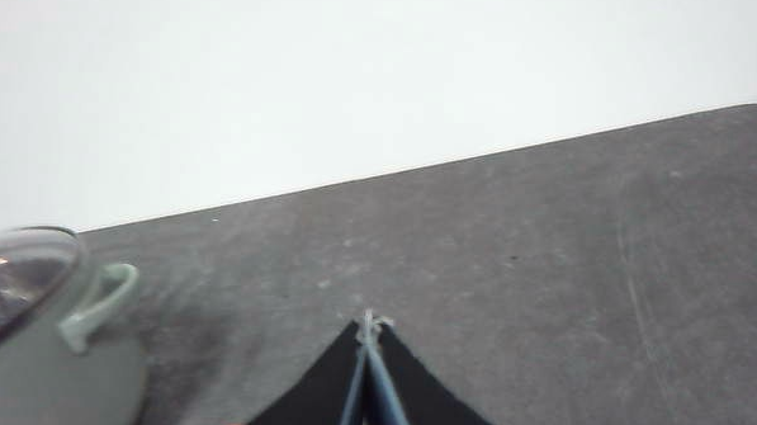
fingertip offset to the pot at [34, 339] ... left by 7.7 inches, down by 4.4 inches, forward by 6.8 inches
